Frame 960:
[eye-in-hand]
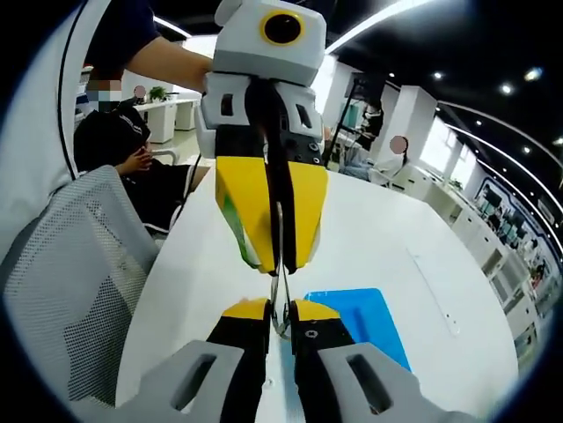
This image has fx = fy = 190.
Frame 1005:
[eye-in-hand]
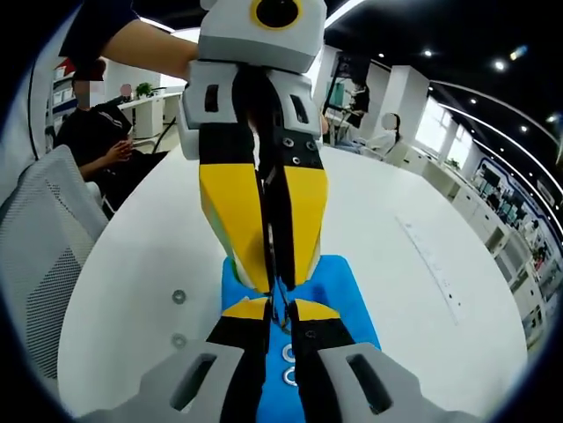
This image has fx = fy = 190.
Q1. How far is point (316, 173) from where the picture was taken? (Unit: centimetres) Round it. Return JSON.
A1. {"result_cm": 8}

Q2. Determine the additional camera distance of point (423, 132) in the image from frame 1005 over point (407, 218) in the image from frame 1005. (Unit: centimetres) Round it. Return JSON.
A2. {"result_cm": 299}

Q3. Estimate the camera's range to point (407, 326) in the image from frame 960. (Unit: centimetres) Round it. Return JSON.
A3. {"result_cm": 24}

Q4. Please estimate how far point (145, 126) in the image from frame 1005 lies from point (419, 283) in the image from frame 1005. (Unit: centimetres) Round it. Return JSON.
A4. {"result_cm": 361}

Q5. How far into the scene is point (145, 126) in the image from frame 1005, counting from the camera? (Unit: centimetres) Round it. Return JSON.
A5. {"result_cm": 222}

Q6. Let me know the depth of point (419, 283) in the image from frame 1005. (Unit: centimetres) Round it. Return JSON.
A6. {"result_cm": 24}

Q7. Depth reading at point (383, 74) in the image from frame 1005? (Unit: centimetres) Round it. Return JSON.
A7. {"result_cm": 298}

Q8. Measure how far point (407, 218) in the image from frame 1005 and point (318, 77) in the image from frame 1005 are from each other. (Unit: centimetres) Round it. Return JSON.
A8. {"result_cm": 415}

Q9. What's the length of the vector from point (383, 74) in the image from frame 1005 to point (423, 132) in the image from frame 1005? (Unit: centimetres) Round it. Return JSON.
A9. {"result_cm": 177}

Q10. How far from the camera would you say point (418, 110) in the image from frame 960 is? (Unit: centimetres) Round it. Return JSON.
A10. {"result_cm": 273}

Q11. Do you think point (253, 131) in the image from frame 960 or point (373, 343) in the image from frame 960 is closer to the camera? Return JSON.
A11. {"result": "point (253, 131) in the image from frame 960"}

